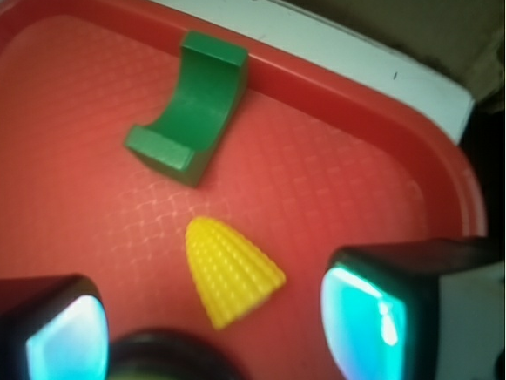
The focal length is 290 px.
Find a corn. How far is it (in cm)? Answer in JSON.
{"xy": [229, 269], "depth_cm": 10.5}
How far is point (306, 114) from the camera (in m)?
0.143
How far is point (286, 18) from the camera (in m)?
0.162
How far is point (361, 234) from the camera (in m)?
0.128
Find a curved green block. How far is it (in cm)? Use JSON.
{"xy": [192, 106], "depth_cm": 13.7}
